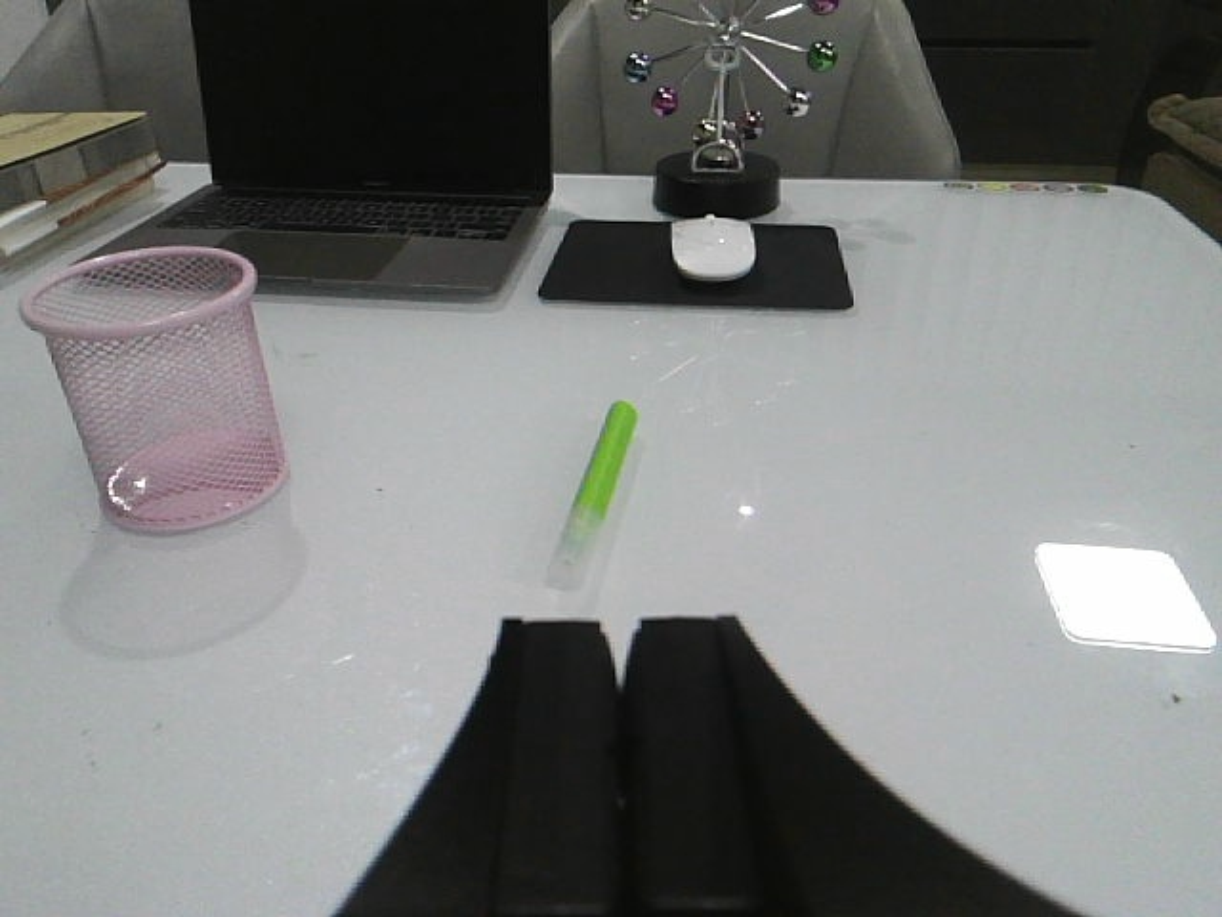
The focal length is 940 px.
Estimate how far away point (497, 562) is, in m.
0.390
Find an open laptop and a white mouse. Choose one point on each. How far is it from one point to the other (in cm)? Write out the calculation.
Open laptop: pixel (361, 132), depth ≈ 79.5 cm
White mouse: pixel (709, 249), depth ≈ 64.3 cm
Difference across the image ≈ 30.4 cm
Depth difference = 79.5 - 64.3 = 15.2 cm
Straight-line distance = sqrt(difference across the image^2 + depth difference^2) = sqrt(30.4^2 + 15.2^2) = 34.0 cm
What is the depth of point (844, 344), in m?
0.565
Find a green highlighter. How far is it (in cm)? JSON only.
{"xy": [598, 488], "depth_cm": 41.7}
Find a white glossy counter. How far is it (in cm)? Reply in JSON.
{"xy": [917, 384], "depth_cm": 51.9}
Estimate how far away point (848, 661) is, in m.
0.340
